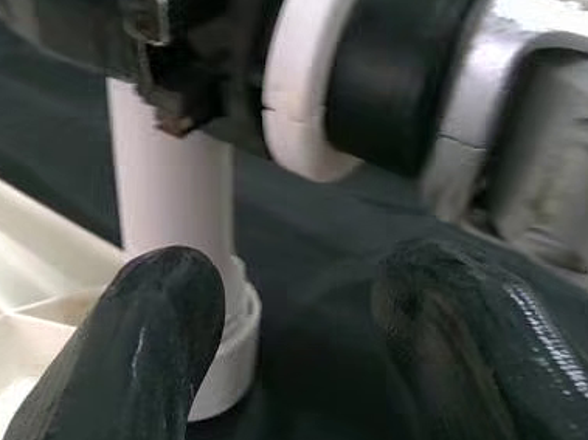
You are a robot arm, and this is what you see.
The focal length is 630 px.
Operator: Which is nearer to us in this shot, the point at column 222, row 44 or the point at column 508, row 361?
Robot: the point at column 508, row 361
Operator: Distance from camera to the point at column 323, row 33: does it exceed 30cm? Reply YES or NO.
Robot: NO
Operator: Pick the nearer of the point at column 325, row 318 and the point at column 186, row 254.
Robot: the point at column 186, row 254
